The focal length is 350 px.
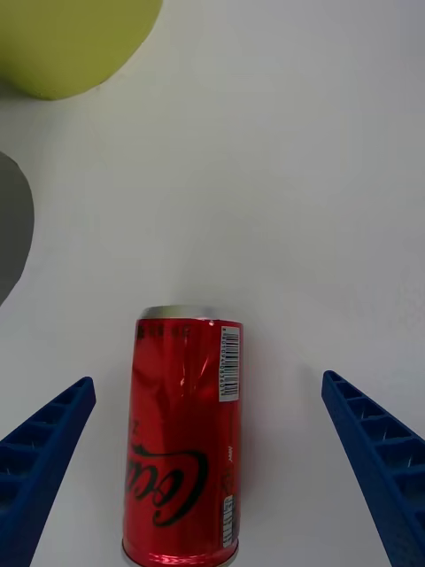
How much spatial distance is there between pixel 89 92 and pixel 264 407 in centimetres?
25.8

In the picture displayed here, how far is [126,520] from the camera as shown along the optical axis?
0.144 metres

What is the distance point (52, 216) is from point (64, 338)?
91mm

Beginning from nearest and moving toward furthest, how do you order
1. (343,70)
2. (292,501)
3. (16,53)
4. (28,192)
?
(292,501)
(343,70)
(16,53)
(28,192)

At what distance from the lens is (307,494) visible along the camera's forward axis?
0.541 feet

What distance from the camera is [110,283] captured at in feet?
0.738

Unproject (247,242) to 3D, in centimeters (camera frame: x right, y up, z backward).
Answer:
(2.1, 2.5, -19.9)

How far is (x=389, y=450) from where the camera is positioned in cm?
10.5

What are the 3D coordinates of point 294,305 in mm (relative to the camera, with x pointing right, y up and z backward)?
(44, -11, -184)

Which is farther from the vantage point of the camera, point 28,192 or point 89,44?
point 28,192

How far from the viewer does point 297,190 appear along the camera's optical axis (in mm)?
195

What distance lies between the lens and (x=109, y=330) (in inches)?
8.60

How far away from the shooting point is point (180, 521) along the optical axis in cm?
13.3

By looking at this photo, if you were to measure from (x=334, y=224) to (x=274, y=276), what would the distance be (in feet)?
0.137

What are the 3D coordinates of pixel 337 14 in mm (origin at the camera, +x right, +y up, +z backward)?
(76, 163, -208)

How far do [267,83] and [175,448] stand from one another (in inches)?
8.32

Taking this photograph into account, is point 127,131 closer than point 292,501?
No

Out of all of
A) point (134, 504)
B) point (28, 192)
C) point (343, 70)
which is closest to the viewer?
point (134, 504)

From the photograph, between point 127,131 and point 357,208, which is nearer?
point 357,208

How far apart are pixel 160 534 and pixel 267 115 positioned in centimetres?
22.1

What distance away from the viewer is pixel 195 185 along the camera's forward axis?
0.716 ft

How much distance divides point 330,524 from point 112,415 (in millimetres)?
128

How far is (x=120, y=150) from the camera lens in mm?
244
